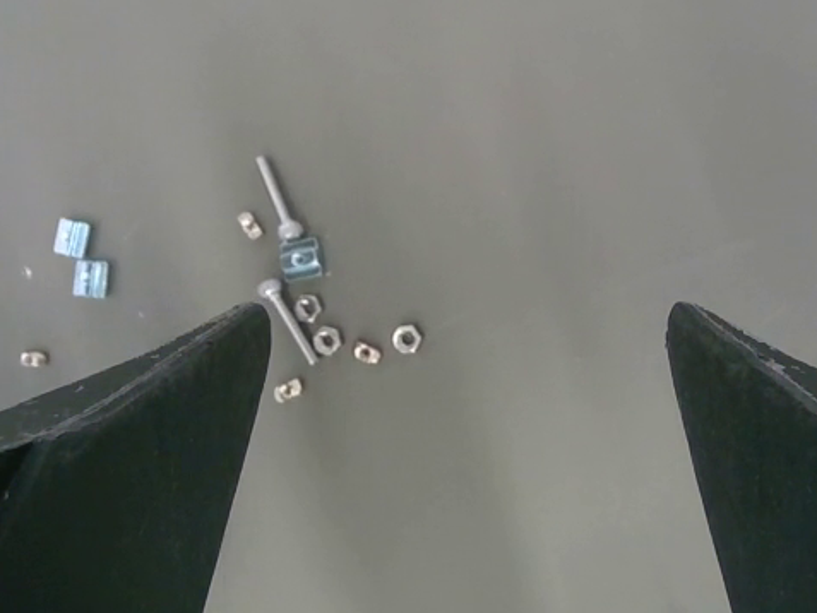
How should I move, left or right, to get my gripper in line with the screw at pixel (268, 288)?
Left for the screw at pixel (268, 288).
Robot self-check: advance 20 centimetres in gripper direction; still short of the screw at pixel (268, 288)?
No.
